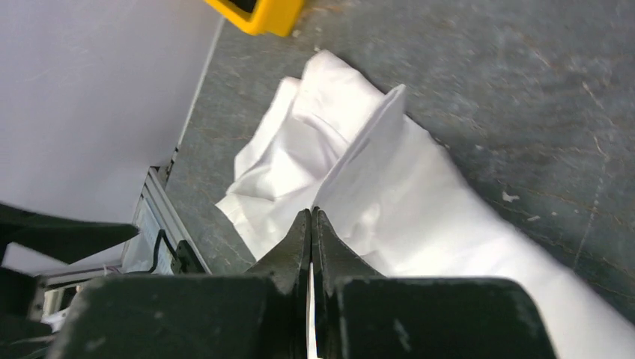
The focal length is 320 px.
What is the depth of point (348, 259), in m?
0.089
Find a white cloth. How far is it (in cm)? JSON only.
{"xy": [318, 134], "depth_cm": 35.4}
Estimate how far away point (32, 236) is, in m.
0.261
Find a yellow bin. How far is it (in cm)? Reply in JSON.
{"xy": [258, 16], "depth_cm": 37.0}
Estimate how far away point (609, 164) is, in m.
0.214
